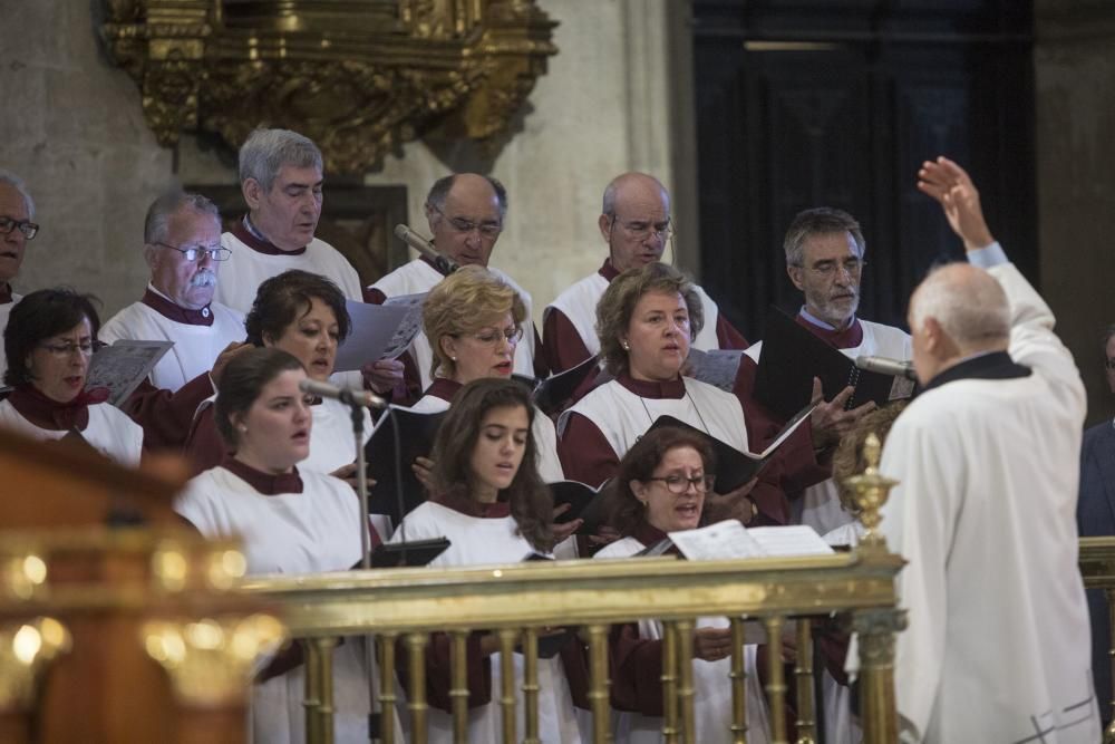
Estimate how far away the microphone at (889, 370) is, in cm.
1175.0
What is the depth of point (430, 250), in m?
15.773
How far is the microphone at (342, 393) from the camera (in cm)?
1064.1
